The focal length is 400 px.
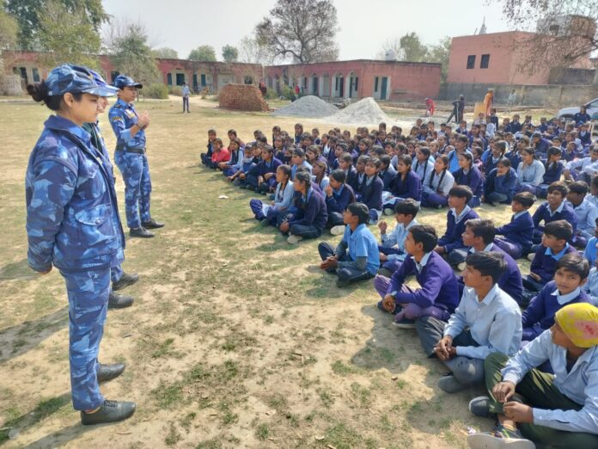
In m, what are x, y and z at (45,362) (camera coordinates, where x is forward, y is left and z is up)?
(3.12, 2.00, -1.09)

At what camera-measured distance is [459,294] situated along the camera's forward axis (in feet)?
12.2

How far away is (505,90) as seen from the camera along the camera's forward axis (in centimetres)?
3041

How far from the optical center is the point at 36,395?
2783 millimetres

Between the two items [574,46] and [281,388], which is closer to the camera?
[281,388]

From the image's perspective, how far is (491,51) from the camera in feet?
104

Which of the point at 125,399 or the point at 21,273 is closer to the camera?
the point at 125,399

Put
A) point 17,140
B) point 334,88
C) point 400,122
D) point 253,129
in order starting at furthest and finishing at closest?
point 334,88 > point 400,122 > point 253,129 > point 17,140

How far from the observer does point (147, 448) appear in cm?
239

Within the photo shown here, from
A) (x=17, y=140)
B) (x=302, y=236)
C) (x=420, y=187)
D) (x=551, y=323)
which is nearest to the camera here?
(x=551, y=323)

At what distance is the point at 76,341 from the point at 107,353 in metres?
1.00

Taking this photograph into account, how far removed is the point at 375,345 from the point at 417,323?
1.35 feet

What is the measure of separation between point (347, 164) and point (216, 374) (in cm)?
510

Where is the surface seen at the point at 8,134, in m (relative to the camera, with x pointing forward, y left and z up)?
(14.07, 10.36, 3.20)

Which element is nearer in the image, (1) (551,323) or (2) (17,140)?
(1) (551,323)

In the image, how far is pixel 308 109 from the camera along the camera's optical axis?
25.8 m

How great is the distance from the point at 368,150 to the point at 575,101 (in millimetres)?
24994

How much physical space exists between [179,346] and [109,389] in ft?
2.05

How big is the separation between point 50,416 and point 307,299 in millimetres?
2352

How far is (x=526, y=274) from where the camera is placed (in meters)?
4.79

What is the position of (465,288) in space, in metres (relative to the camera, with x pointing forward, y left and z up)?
(3.24, -1.36, -0.52)

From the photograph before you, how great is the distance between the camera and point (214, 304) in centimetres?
399

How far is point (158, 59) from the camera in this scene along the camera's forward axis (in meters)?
41.4
